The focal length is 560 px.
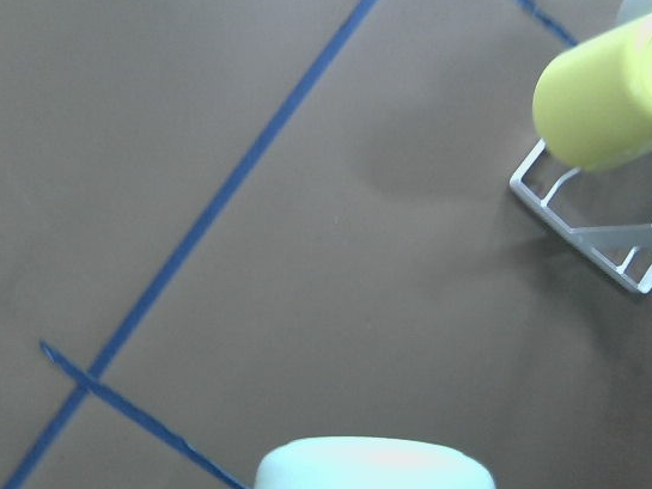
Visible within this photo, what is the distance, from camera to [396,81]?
43.0 cm

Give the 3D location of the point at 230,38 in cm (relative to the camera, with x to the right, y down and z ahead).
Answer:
(-7.2, -15.5, 41.7)

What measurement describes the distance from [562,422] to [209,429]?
26.2 centimetres

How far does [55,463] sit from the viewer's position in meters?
0.38

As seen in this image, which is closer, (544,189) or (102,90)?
(102,90)

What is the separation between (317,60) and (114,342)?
0.26 meters

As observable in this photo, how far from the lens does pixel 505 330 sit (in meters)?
0.42

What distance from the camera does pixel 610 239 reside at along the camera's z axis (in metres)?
0.41

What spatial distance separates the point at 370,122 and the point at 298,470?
336mm

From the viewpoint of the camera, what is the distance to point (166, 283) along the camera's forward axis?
1.300ft

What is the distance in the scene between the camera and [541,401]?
1.383 ft

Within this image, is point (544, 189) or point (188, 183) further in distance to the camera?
point (544, 189)

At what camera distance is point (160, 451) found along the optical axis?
387 millimetres

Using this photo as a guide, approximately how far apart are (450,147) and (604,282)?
0.16 m

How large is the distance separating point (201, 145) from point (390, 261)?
0.539ft

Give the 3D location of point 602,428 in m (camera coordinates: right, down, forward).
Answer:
(0.210, 0.140, 0.426)

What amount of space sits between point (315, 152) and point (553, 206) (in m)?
0.19

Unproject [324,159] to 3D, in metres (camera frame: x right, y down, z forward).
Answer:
(-0.001, -0.064, 0.418)

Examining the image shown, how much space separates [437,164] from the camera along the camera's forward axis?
1.404 ft

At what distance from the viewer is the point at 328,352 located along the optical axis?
40.6cm

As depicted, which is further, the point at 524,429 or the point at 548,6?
the point at 548,6
